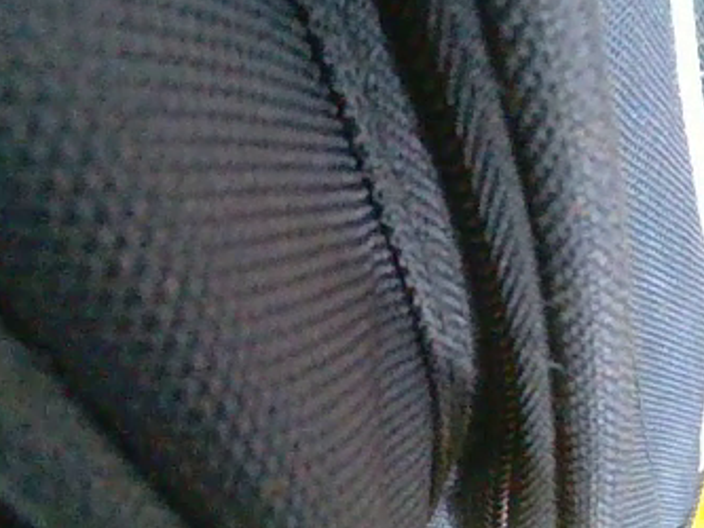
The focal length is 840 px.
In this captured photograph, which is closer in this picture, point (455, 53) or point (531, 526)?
point (455, 53)

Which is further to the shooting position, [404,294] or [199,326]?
[404,294]

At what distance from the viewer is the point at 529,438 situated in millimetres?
78

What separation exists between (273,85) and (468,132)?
0.055ft

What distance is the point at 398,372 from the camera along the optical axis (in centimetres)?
6.7

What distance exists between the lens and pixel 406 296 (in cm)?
6.7

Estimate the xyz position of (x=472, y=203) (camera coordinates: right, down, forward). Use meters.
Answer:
(0.009, -0.005, 0.066)

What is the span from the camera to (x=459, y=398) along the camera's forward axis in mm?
74

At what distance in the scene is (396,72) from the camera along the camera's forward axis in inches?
2.40

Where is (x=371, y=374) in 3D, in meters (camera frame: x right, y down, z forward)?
(0.001, 0.008, 0.062)

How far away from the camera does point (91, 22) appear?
4.1 centimetres

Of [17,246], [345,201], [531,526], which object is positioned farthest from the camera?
[531,526]

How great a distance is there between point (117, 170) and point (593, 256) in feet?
0.142

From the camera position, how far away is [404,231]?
6.4 cm

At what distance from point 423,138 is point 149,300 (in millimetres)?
28

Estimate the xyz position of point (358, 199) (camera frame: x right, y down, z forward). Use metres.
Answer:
(0.000, -0.005, 0.062)

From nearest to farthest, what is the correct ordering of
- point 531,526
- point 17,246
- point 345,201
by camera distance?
1. point 17,246
2. point 345,201
3. point 531,526

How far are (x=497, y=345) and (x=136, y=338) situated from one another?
3.8 cm

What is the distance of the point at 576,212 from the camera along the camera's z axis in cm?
6.8

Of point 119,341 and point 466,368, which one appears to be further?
point 466,368

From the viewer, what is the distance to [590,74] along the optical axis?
6.4cm

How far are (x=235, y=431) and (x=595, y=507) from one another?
49 mm
